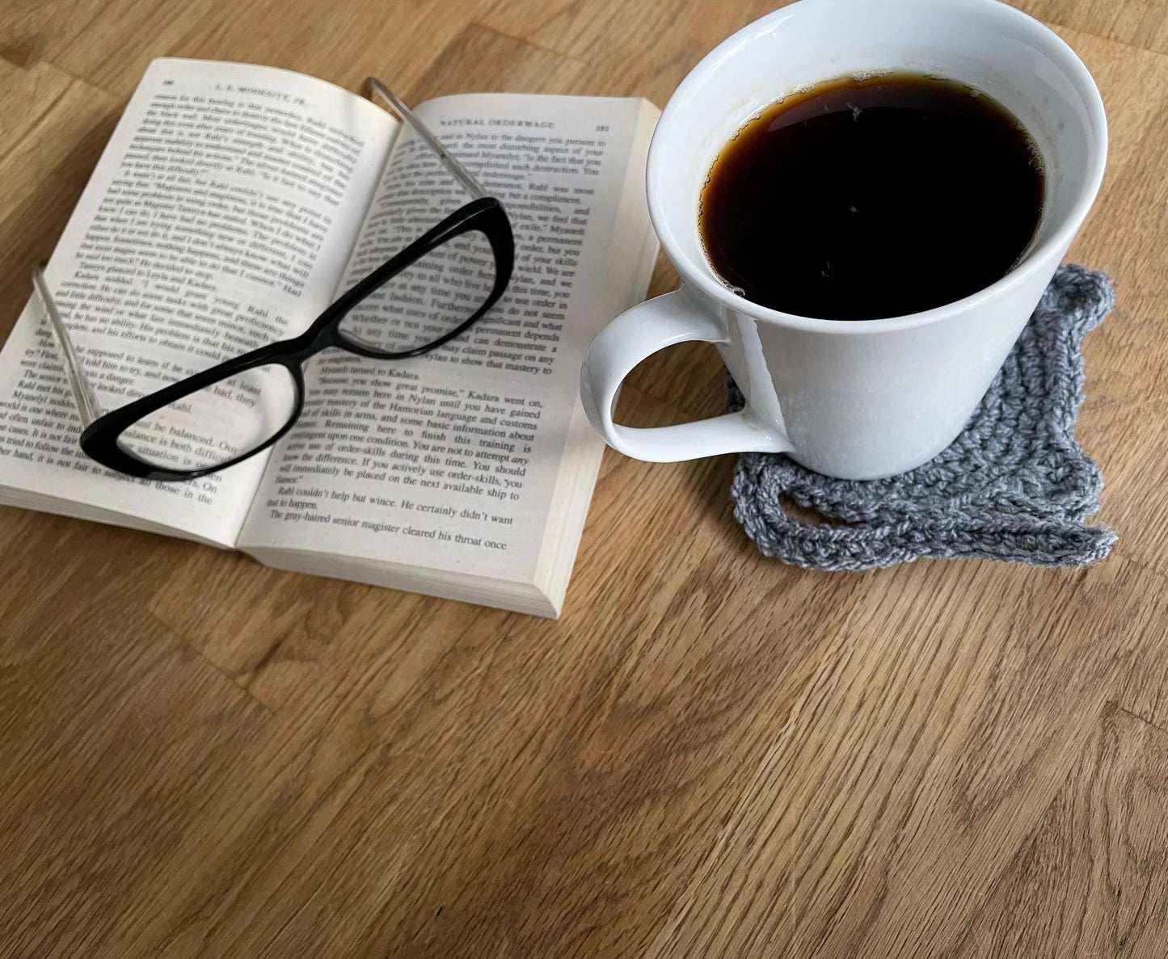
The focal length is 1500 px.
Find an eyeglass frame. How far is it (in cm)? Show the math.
Position in the image: (302, 343)
Edges: (82, 442), (503, 207)
Size in pixels = sqrt((503 - 82)^2 + (442 - 207)^2) = 482 px
Actual size ≈ 13.8 cm
Distance = focal length * actual size / size in pixels = 1500 * 13.8 / 482 = 42.9 cm
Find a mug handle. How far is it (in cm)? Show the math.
Position in the image: (643, 343)
Edges: (606, 327), (730, 451)
Size in pixels = sqrt((730 - 606)^2 + (451 - 327)^2) = 175 px
Actual size ≈ 4.1 cm
Distance = focal length * actual size / size in pixels = 1500 * 4.1 / 175 = 35.1 cm
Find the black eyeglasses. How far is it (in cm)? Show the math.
Position in the image: (275, 372)
Edges: (96, 459), (509, 228)
Size in pixels = sqrt((509 - 96)^2 + (459 - 228)^2) = 473 px
Actual size ≈ 13.9 cm
Distance = focal length * actual size / size in pixels = 1500 * 13.9 / 473 = 44.1 cm
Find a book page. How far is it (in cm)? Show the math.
Position in the image: (482, 385)
Edges: (370, 557), (588, 98)
Size in pixels = sqrt((588 - 370)^2 + (557 - 98)^2) = 508 px
Actual size ≈ 14.7 cm
Distance = focal length * actual size / size in pixels = 1500 * 14.7 / 508 = 43.4 cm
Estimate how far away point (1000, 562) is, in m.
0.39
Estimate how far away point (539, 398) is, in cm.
42.3
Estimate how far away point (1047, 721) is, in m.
0.37
